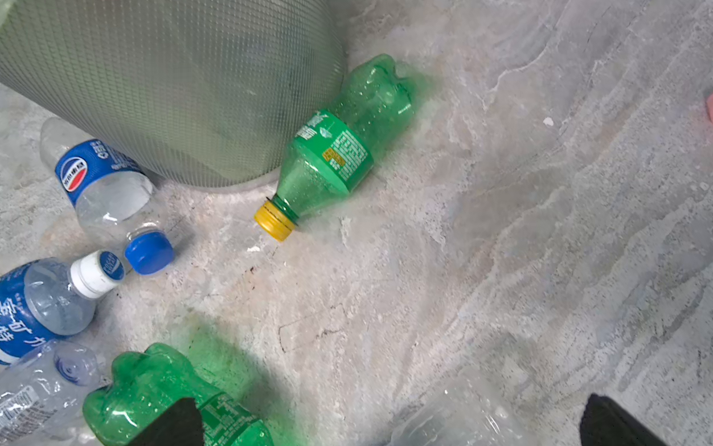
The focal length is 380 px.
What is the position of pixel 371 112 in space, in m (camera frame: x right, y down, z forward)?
(0.013, -0.083, 0.304)

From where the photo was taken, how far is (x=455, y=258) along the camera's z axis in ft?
0.974

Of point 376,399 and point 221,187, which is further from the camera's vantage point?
point 221,187

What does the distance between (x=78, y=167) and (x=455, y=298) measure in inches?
12.45

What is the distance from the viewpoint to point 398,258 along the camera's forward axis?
1.009ft

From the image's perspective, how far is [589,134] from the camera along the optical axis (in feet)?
0.990

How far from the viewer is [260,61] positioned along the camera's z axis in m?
0.253

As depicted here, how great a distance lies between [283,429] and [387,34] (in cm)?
33.9

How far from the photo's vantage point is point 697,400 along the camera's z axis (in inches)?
9.27

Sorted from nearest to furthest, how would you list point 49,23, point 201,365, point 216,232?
1. point 49,23
2. point 201,365
3. point 216,232

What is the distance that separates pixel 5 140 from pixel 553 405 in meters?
0.574

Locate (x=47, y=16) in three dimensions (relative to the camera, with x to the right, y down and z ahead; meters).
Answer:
(-0.130, -0.082, 0.171)

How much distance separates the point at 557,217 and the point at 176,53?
0.911ft

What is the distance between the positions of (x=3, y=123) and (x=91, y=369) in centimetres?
30.4

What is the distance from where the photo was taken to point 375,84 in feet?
1.001

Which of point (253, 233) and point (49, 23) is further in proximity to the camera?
point (253, 233)

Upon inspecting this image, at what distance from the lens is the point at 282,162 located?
30.4cm

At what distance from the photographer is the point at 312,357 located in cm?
30.0

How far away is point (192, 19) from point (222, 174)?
133 millimetres

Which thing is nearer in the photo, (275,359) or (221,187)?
(275,359)

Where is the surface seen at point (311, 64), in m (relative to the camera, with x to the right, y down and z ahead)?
(-0.033, -0.115, 0.292)

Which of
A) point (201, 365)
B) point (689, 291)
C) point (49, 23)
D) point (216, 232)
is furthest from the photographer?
point (216, 232)

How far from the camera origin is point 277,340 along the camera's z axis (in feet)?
1.016
